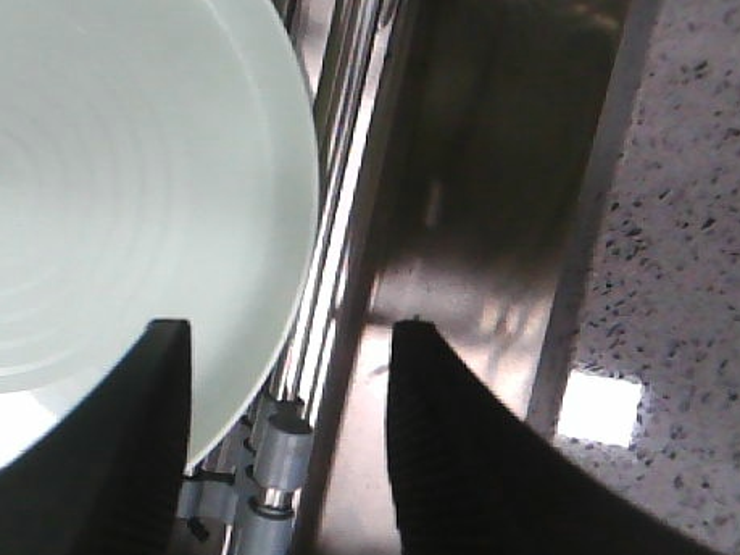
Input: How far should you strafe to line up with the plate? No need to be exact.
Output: Left by 7 cm.
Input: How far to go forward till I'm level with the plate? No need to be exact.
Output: 10 cm.
